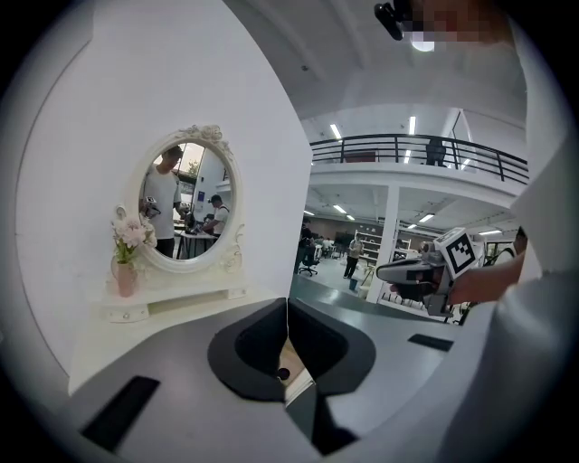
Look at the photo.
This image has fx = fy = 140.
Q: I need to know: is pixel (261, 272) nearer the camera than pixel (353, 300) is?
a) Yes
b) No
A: a
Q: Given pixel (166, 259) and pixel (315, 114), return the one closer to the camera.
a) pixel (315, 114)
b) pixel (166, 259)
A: b
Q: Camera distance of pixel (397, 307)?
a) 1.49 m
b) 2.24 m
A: b
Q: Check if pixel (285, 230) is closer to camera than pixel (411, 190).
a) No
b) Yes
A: b
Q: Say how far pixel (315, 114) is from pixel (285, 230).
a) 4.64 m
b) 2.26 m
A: a
